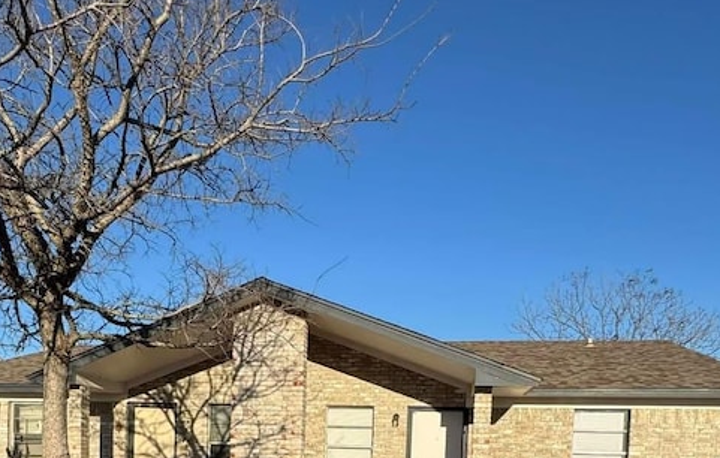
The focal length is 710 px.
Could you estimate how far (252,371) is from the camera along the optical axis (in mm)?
10518

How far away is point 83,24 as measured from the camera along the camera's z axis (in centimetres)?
647

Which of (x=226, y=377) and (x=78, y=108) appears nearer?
(x=78, y=108)

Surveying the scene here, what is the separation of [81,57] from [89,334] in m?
2.73

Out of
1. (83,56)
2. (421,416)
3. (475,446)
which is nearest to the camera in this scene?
(83,56)

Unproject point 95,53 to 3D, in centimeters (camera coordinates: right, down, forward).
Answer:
(-242, -160, 640)

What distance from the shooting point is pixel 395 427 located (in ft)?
40.6

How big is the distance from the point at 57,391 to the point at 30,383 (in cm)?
700

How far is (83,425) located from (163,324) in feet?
15.3

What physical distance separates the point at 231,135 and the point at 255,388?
4.84 meters

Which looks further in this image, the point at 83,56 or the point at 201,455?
the point at 201,455

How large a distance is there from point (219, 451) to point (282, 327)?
3793 millimetres

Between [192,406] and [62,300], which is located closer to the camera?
[62,300]

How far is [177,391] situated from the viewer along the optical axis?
13031 millimetres

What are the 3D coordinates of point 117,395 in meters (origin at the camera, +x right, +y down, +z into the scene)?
(-4.60, 3.17, 13.08)

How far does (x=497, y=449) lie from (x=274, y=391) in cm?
424

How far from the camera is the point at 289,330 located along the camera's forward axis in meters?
10.6

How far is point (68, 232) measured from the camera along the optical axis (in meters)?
6.58

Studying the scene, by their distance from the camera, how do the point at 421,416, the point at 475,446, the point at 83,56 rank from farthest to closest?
the point at 421,416 > the point at 475,446 > the point at 83,56

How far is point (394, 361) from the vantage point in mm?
12497

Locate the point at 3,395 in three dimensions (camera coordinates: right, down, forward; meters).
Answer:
(-7.09, 3.32, 13.58)

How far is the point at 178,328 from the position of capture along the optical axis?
7.88 metres

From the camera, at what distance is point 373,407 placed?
491 inches
